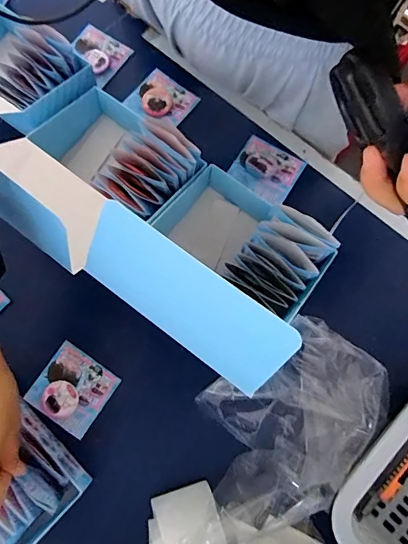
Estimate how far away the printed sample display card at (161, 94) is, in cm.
47.6
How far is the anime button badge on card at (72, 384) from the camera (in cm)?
39.7
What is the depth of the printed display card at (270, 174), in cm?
45.0
